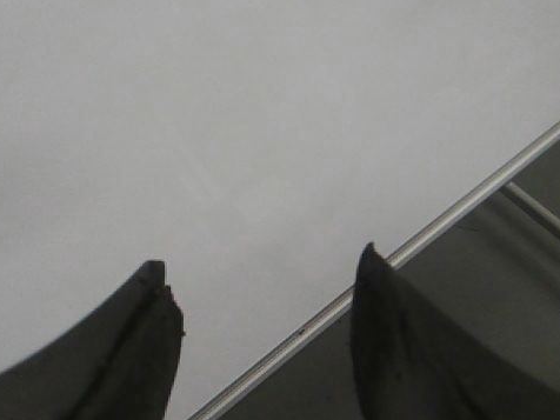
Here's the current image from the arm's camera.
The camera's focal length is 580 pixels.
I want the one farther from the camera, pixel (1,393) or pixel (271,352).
pixel (271,352)
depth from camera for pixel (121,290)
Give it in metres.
0.106 m
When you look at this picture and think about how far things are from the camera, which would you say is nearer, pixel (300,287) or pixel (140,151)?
pixel (140,151)
